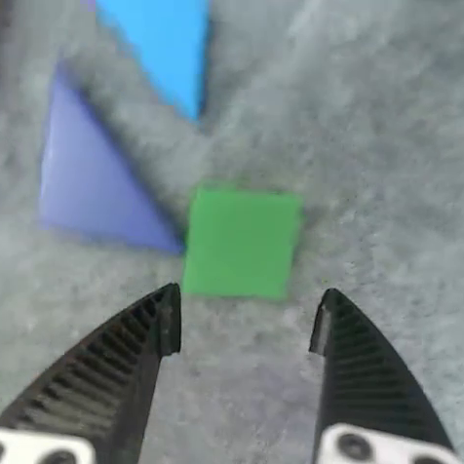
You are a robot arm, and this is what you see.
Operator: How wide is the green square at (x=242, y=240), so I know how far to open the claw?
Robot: I'd say 35 mm.
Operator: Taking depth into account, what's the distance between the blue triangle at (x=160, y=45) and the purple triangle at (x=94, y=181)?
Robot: 44 mm or so.
